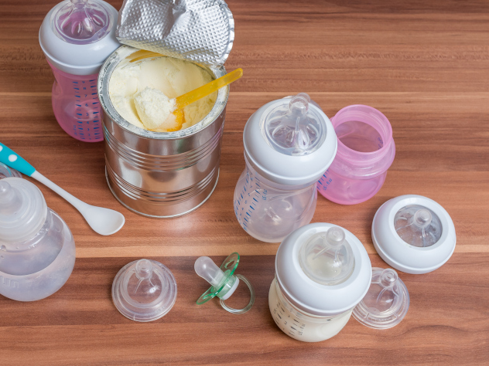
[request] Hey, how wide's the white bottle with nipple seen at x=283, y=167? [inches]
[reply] 2.3
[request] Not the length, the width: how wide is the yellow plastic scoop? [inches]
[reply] 1.4
